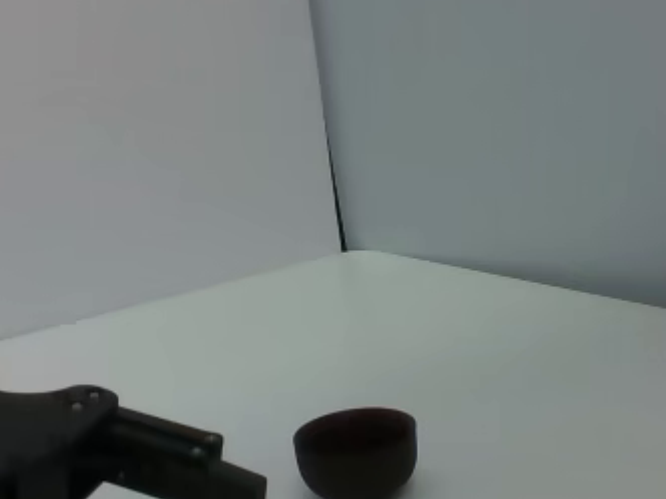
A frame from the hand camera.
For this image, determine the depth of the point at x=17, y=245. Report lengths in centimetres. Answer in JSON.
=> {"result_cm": 84}
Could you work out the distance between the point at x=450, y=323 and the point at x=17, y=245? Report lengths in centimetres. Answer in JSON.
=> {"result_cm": 31}
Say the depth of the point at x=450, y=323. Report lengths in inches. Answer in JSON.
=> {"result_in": 29}
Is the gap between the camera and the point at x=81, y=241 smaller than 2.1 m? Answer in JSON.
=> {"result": true}
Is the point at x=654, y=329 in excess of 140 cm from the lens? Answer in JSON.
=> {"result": false}
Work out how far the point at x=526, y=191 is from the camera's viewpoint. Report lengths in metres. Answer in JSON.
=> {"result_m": 0.80}
